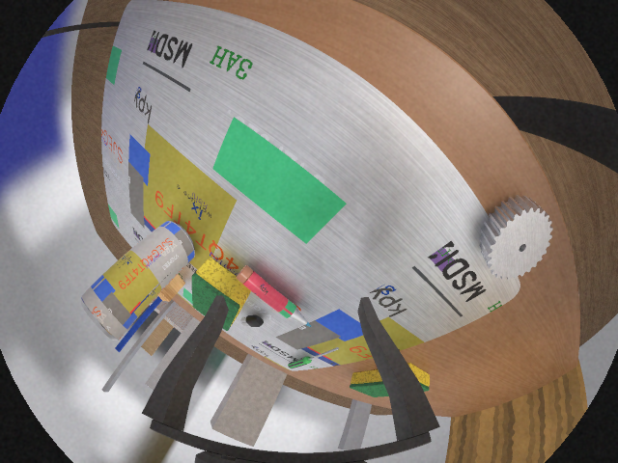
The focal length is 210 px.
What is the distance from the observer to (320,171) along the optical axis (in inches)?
4.46

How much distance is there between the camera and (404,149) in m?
0.091

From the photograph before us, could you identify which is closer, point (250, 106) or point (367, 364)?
point (250, 106)

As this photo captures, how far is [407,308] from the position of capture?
0.494ft

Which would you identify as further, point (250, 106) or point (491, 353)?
point (491, 353)

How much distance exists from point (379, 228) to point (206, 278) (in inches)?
6.40

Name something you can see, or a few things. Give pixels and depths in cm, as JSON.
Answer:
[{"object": "marker", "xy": [269, 295], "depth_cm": 17.7}, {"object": "plug", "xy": [252, 321], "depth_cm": 22.8}, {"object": "gear", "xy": [515, 232], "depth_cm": 7.3}, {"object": "screwdriver", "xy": [307, 360], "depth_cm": 25.7}, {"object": "can", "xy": [137, 279], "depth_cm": 13.1}, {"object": "sponge", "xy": [220, 285], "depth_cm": 18.3}]

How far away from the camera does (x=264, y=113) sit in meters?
0.103

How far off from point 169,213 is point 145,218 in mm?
75

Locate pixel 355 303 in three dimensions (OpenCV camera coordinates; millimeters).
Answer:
(40, 62, 166)

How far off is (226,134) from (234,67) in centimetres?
4.5

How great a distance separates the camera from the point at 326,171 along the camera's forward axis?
4.41 inches

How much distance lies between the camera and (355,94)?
84 mm

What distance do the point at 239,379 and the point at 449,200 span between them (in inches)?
115.02

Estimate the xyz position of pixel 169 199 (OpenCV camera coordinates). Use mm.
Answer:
(-141, -33, 173)

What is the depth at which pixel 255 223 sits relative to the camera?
0.151 metres

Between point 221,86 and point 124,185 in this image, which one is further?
point 124,185

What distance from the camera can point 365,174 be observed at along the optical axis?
0.347 feet
